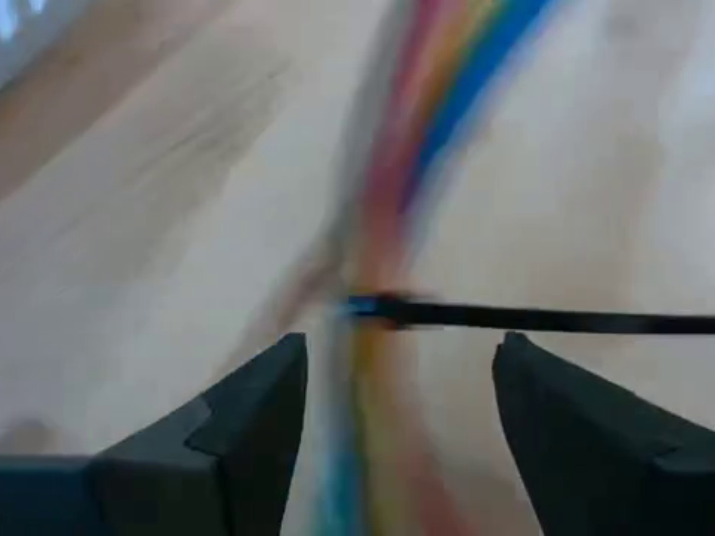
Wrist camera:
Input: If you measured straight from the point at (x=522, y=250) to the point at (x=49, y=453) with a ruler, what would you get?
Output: 6.0 in.
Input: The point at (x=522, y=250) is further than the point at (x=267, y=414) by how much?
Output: 3.8 in.
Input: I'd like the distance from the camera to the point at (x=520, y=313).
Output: 6.3 in.
